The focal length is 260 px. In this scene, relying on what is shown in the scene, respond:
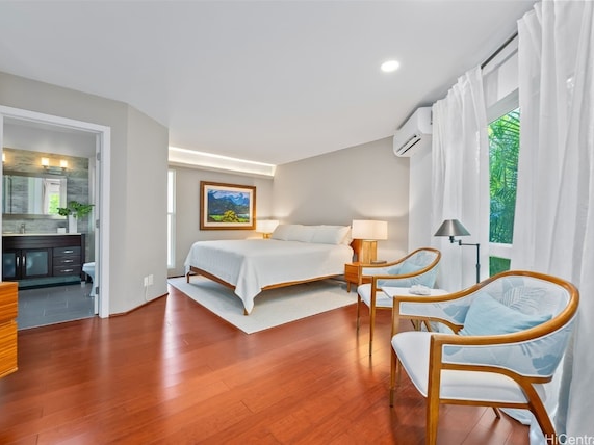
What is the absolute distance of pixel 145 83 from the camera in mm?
2673

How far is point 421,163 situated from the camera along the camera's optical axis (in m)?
3.60

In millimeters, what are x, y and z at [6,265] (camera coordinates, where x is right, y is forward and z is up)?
(-4458, 4071, -661)

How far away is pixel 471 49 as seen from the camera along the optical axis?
82.9 inches

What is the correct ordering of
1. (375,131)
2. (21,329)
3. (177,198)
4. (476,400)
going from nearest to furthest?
(476,400), (21,329), (375,131), (177,198)

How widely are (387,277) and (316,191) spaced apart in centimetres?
346

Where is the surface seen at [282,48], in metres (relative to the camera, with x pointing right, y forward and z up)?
(-0.11, 2.10, 1.39)

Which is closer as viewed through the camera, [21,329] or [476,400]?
[476,400]

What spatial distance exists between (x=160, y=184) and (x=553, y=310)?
4.22 m

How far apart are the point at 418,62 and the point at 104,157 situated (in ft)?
11.2

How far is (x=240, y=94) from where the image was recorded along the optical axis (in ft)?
9.49

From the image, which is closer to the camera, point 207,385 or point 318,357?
point 207,385

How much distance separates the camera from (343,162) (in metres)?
5.15

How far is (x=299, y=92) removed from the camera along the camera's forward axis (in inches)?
112

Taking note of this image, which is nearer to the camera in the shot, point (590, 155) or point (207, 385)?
point (590, 155)

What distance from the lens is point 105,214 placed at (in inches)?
119

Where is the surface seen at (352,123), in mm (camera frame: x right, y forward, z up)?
(787, 3755, 1417)

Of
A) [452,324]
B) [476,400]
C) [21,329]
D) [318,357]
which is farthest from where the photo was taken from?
[21,329]

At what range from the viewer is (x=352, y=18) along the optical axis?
5.81ft

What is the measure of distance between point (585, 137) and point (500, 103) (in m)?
1.25

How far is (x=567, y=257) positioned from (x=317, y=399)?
1624mm

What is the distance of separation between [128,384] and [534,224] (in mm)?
2849

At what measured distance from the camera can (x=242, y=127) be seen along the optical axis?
3935 millimetres
